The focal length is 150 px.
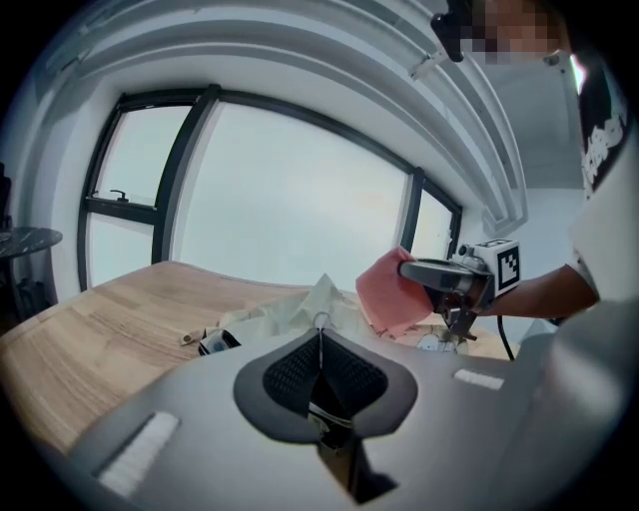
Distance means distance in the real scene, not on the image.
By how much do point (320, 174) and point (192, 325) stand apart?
38.57 inches

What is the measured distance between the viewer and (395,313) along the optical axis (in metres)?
0.229

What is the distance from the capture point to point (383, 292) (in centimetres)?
22.9

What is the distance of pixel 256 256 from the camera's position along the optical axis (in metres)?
0.876

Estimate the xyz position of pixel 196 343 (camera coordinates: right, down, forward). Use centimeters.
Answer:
(-19.0, 13.9, 17.7)

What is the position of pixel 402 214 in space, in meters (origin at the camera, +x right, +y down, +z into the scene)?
(0.695, -0.338, 1.124)

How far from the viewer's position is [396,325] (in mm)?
234

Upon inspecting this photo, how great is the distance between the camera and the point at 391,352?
6.9cm

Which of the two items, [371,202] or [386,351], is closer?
[386,351]

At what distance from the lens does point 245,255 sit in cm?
85.5

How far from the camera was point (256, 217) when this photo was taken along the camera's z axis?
0.837 m

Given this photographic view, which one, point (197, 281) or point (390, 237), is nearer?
point (197, 281)

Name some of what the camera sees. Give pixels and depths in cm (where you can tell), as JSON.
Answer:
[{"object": "cloth", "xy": [384, 294], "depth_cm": 22.9}, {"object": "umbrella", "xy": [285, 314]}]

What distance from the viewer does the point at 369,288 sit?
0.784 feet

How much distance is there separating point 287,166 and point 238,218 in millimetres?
430

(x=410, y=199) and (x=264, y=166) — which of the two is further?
(x=410, y=199)

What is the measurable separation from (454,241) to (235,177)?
2.095 metres

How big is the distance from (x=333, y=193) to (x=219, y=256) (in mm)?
824
